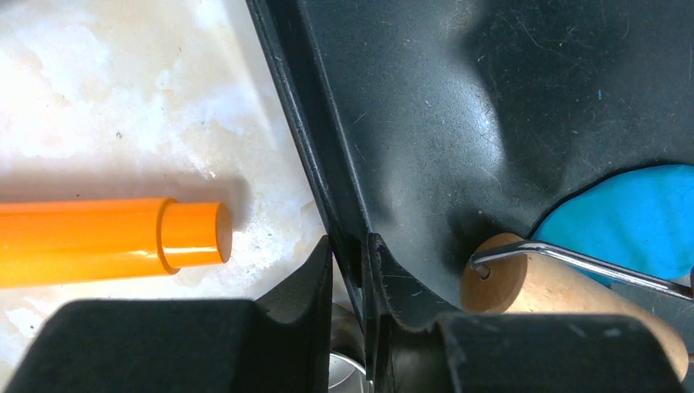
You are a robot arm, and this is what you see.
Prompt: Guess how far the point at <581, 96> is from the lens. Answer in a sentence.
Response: The camera is separated from the point at <581, 96> by 14.7 cm.

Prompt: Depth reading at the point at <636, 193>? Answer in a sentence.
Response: Measured from the camera, the point at <636, 193> is 15.9 cm away.

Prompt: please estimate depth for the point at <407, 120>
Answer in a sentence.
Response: The point at <407, 120> is at a depth of 14.6 cm.

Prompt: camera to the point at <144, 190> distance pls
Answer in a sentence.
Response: The point at <144, 190> is at a depth of 15.0 cm.

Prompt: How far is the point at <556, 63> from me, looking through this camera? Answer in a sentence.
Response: Along the camera's viewing axis, the point at <556, 63> is 14.2 cm out.

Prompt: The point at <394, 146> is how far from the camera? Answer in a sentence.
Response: The estimated depth of the point at <394, 146> from the camera is 14.9 cm.

